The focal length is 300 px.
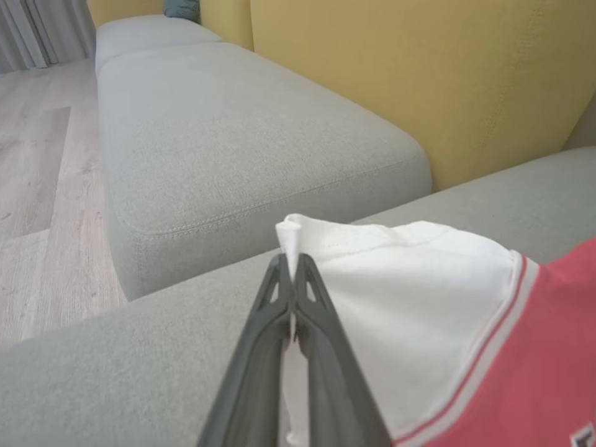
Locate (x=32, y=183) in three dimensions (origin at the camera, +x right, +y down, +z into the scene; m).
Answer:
(-1.005, -0.153, 1.101)

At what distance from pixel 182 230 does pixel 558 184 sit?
502 millimetres

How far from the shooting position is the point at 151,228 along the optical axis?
0.394 meters

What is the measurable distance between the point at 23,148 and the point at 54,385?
5.291 feet

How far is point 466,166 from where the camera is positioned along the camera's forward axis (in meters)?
0.574

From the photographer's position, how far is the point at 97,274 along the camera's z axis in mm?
770

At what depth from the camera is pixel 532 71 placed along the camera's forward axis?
461mm

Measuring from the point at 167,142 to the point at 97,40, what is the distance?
1.548 meters

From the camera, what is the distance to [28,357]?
23.2 centimetres

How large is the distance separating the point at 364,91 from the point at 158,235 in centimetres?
58.8

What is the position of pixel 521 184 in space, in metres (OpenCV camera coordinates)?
(0.298, -0.052, 0.405)

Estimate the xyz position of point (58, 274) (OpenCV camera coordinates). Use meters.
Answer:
(-0.633, 0.135, 0.766)

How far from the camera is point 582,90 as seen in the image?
0.544 metres

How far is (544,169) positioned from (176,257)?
54.0cm

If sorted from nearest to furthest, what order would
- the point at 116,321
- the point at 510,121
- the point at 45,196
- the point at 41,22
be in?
1. the point at 116,321
2. the point at 510,121
3. the point at 45,196
4. the point at 41,22

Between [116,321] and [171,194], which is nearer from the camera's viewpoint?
[116,321]

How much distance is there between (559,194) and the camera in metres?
0.377

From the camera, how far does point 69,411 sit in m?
0.192

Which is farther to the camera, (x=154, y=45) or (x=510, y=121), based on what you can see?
(x=154, y=45)

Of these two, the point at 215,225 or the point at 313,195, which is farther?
the point at 313,195

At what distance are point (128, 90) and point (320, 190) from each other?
2.025 feet

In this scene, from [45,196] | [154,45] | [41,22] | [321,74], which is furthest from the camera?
[41,22]

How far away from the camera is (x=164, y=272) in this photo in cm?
39.7
